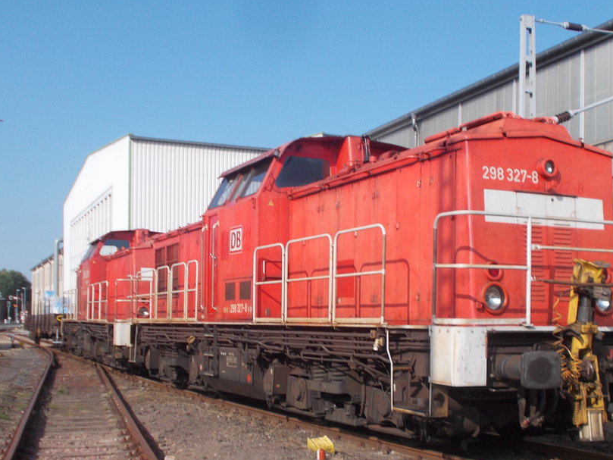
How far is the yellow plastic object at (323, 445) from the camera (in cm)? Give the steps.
Endpoints: (306, 440), (334, 446)
True size: about 30.8 cm
Size in the image = sqrt((334 - 306)^2 + (446 - 440)^2) = 29 px
Focal length: about 690 px
Depth = focal length * true size / size in the image = 690 * 30.8 / 29 = 732.8 cm
